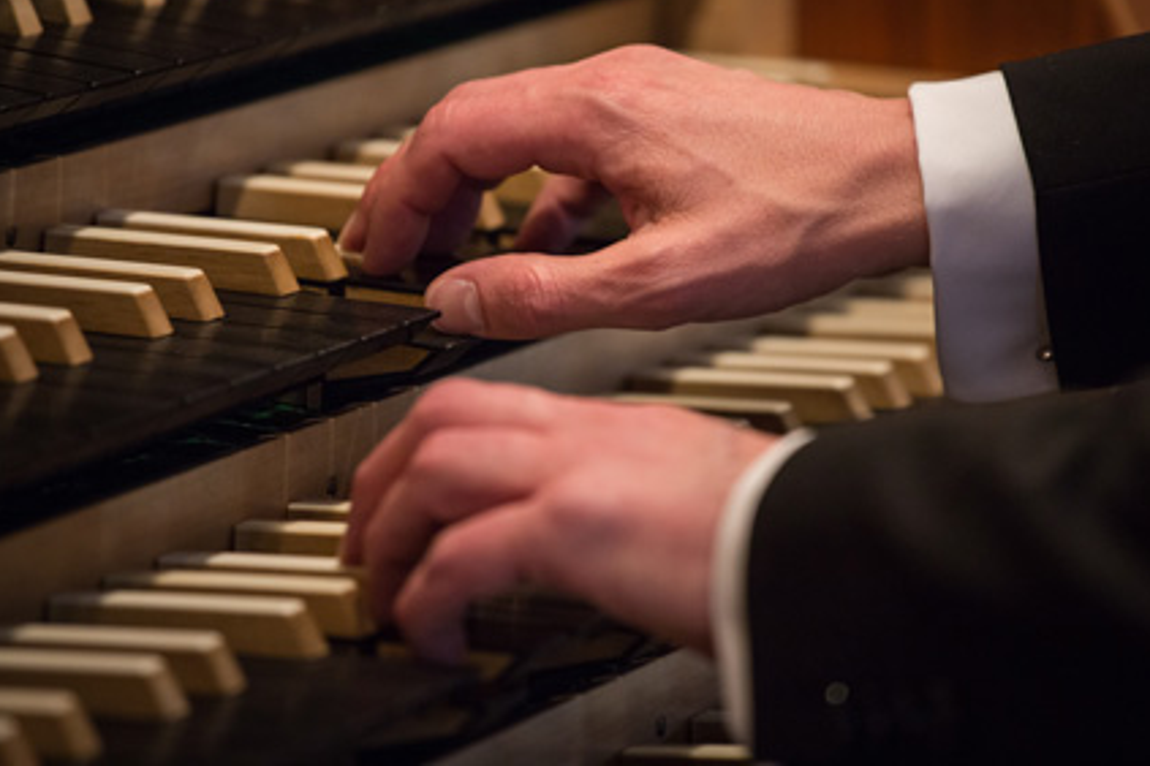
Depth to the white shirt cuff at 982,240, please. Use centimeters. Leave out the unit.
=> 87.1
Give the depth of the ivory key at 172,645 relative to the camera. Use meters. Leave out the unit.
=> 0.735
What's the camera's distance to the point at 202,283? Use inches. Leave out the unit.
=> 32.5
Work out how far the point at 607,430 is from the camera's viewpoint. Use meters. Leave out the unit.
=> 0.724
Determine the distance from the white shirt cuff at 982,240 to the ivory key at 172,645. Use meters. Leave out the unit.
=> 0.249
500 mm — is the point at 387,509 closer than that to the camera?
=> no
